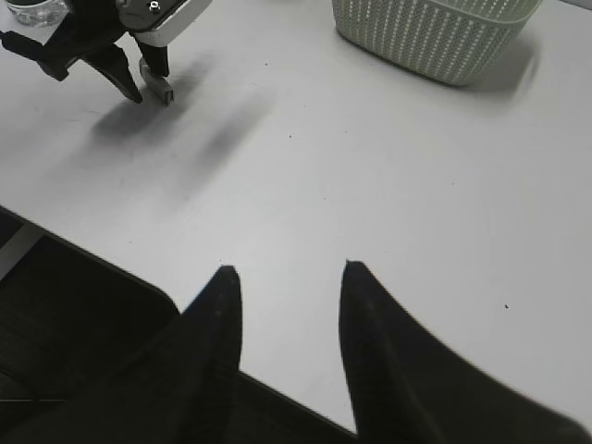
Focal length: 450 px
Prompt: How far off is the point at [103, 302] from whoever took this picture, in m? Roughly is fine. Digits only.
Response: 1.14

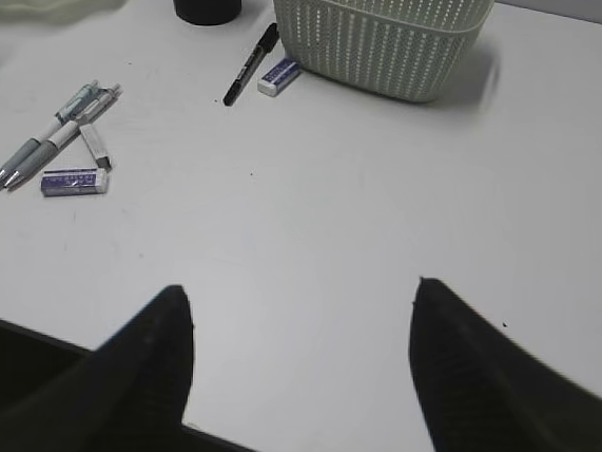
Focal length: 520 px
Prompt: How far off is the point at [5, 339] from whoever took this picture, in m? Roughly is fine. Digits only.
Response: 0.38

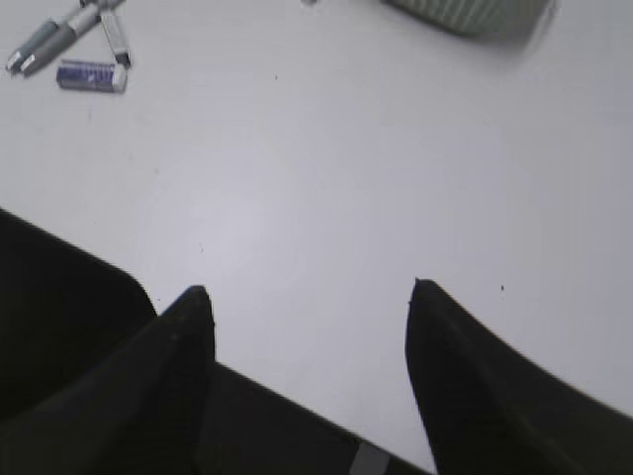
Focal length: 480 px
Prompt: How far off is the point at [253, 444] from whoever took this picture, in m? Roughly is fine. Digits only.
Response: 0.30

